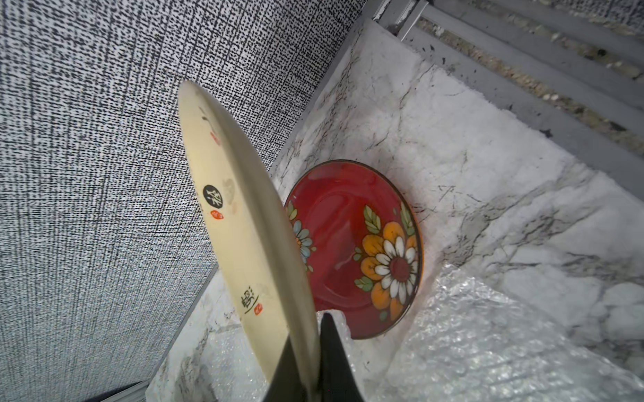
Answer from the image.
Where along the depth axis is point (222, 392), counting from the camera in mm? No need to be exact. Spell it out.
Answer: Four hundred twenty-two millimetres
closest to cam between point (320, 202) and point (560, 313)?
Answer: Point (560, 313)
Which one's nearer, point (50, 187) or point (519, 149)?
Answer: Point (519, 149)
Measure how far point (493, 379) and point (50, 187) are from each other. (Unit: mm) No need to be exact. Spell it out.
Answer: Four hundred thirty-six millimetres
